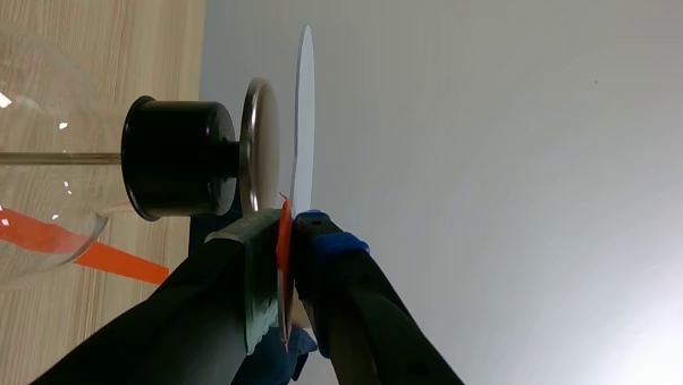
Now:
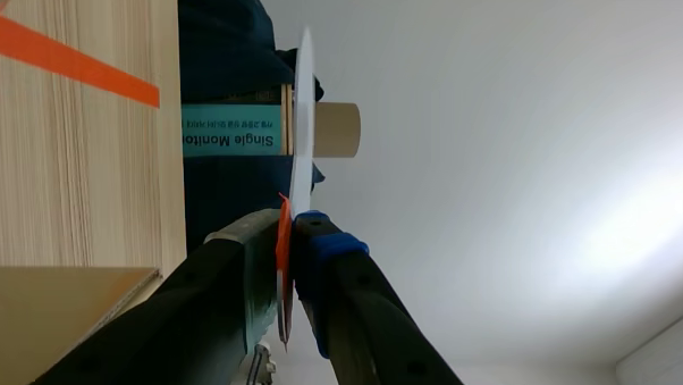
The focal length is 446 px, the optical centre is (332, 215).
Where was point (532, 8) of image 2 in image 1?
[501, 189]
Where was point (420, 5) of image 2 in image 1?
[403, 187]
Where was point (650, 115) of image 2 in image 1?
[627, 278]
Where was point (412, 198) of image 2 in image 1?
hidden
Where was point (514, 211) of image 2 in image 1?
[513, 377]
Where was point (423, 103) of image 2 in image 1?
[412, 271]
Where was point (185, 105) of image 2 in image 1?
hidden
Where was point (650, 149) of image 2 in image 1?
[635, 311]
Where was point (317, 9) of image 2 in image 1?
[312, 191]
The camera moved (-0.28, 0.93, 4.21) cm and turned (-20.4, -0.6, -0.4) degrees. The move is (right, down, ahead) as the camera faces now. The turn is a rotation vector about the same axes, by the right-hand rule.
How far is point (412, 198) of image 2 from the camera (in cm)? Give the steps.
Same point in image 1: hidden, so can't triangulate
Depth ≈ 130.8 cm
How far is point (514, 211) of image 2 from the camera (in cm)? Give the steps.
Same point in image 1: (513, 377)
Lens distortion: small
Without the rotation = (513, 377) rotated by (20.4, 0.6, 0.4) degrees = (507, 213)
Parallax in x = 507 - 514 = -7 px, too small to triangulate
Depth ≈ 133.1 cm
